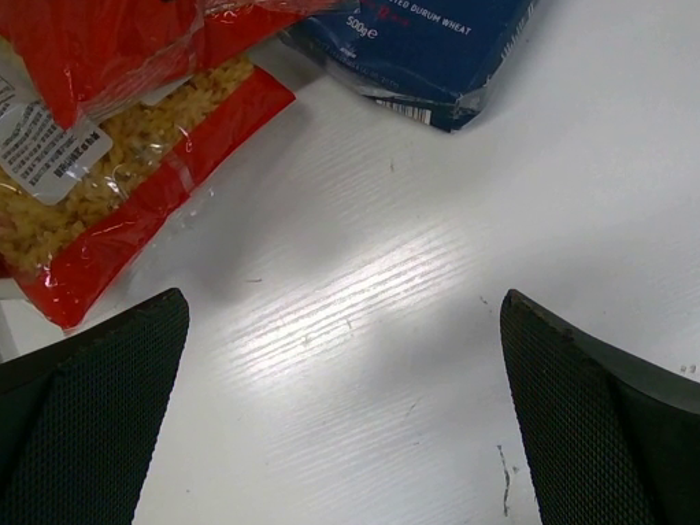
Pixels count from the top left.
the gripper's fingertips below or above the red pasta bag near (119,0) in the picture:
below
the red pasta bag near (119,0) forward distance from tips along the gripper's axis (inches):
5.3
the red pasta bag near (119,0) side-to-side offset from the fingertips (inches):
left by 3.8
